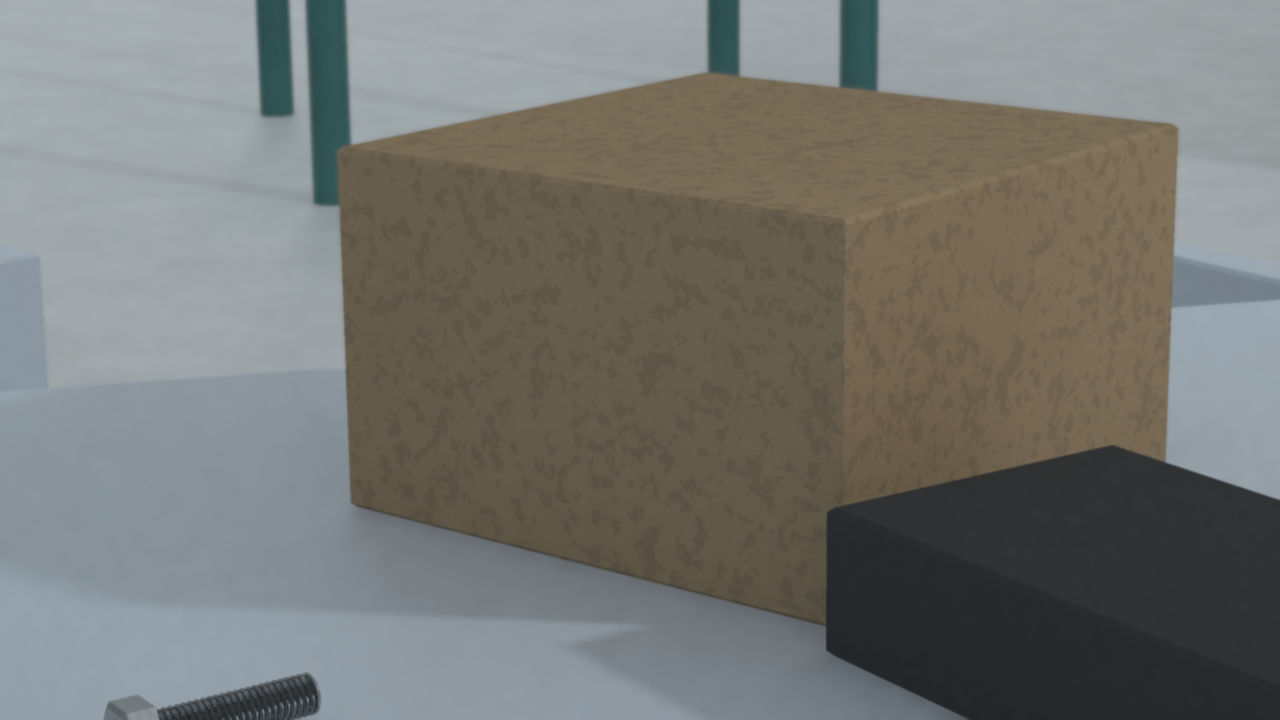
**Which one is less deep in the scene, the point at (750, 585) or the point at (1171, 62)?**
point at (750, 585)

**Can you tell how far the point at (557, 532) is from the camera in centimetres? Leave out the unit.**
44.1

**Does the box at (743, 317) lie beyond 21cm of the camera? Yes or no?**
yes

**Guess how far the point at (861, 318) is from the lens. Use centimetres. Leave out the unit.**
40.0

